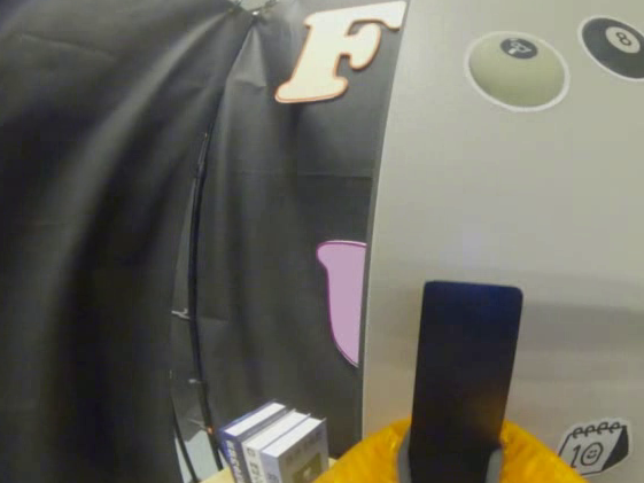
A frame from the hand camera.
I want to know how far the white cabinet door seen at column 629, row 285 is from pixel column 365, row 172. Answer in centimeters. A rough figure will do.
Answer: 57 centimetres
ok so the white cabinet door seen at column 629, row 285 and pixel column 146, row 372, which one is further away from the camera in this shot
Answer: pixel column 146, row 372
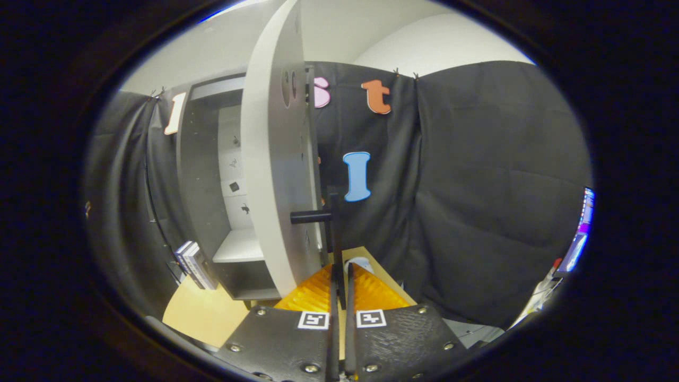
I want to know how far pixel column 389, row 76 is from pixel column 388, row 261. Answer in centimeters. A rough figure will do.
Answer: 140 centimetres
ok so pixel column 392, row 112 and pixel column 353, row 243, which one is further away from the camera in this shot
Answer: pixel column 353, row 243
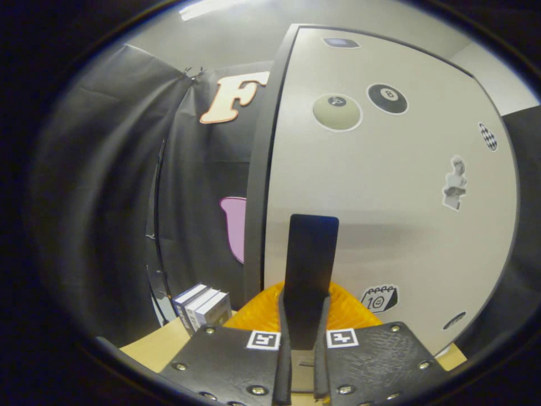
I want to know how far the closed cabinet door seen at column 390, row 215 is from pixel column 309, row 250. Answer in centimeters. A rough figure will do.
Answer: 7 centimetres
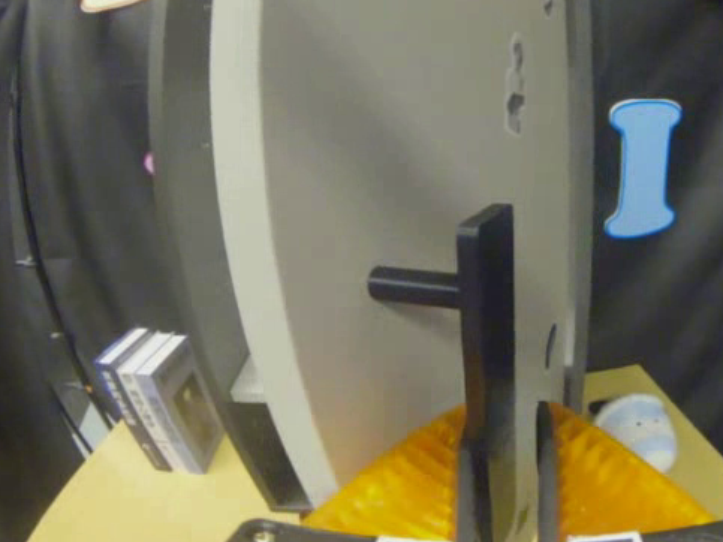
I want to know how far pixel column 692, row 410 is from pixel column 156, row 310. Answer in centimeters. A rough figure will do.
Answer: 127 centimetres
